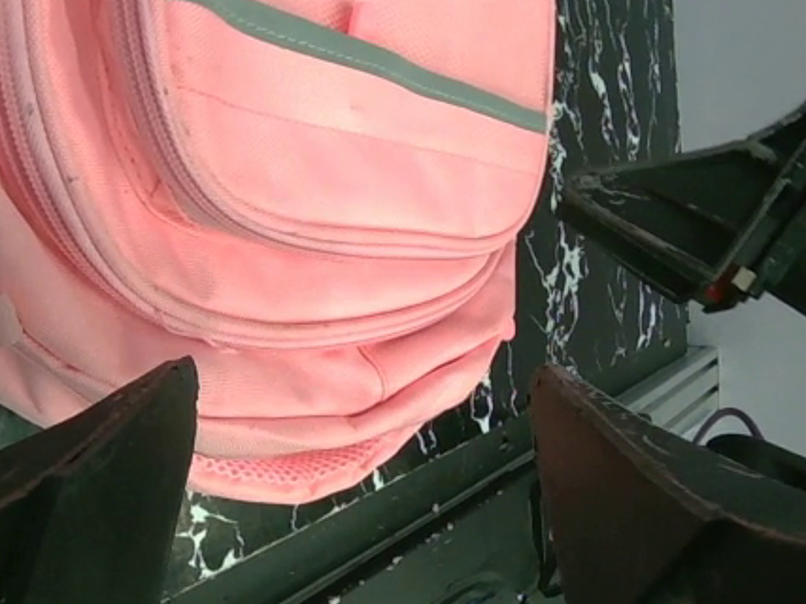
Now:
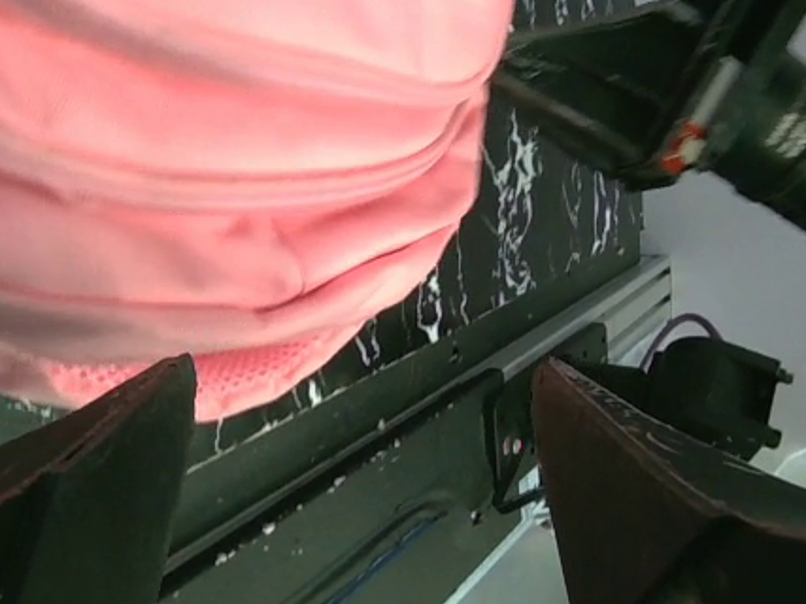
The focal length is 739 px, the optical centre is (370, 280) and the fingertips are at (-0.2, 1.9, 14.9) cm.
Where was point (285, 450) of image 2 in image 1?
[350, 529]
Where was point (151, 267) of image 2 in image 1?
[272, 390]
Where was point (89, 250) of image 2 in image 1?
[231, 382]
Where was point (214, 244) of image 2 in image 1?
[315, 370]
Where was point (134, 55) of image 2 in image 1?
[268, 244]
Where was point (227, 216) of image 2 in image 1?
[324, 349]
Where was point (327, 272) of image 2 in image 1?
[401, 382]
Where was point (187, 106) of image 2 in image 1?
[299, 273]
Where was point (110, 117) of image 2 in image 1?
[247, 288]
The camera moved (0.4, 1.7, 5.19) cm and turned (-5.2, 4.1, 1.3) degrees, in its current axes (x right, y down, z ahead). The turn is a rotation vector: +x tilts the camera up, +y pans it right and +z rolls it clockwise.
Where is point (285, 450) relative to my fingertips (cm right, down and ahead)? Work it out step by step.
Same point in image 1: (350, 529)
Lens distortion: small
With the camera's turn undone = (350, 529) rotated by (5.2, -4.1, -1.3) degrees = (303, 458)
Shift in x = 303 - 285 = 18 px
Pixels from centre = 303 - 370 = -67 px
Depth = (focal length * move right - pixels from centre * move ahead) / shift = (739 * 0.4 - (-67) * 5.19) / 18 = (295.6 - (-347.73)) / 18 = 643.33 / 18 = 35.7 cm
Right of the camera = (x - centre x) * depth / focal length = (285 - 370) * 35.7 / 739 = -4.1 cm
Down from the camera = (y - centre y) * depth / focal length = (450 - 280) * 35.7 / 739 = 8.2 cm
From the fingertips = (right, down, depth) - fingertips = (-4.1, 8.2, 35.7) - (-0.2, 1.9, 14.9) = (-3.9, 6.3, 20.8) cm
Between the fingers? no
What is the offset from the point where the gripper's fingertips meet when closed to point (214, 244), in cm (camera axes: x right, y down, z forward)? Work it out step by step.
Same point in image 1: (315, 370)
Lens distortion: small
With the camera's turn undone = (315, 370) rotated by (5.2, -4.1, -1.3) degrees = (263, 305)
Shift in y = 305 - 244 = 61 px
Pixels from centre = 305 - 280 = 25 px
Depth = (focal length * move down - pixels from centre * move ahead) / shift = (739 * 1.7 - 25 * 5.19) / 61 = (1256.3 - 129.75) / 61 = 1126.55 / 61 = 18.5 cm
Right of the camera = (x - centre x) * depth / focal length = (214 - 370) * 18.5 / 739 = -3.9 cm
Down from the camera = (y - centre y) * depth / focal length = (244 - 280) * 18.5 / 739 = -0.9 cm
From the fingertips = (right, down, depth) - fingertips = (-3.9, -0.9, 18.5) - (-0.2, 1.9, 14.9) = (-3.7, -2.8, 3.6) cm
Between the fingers? no
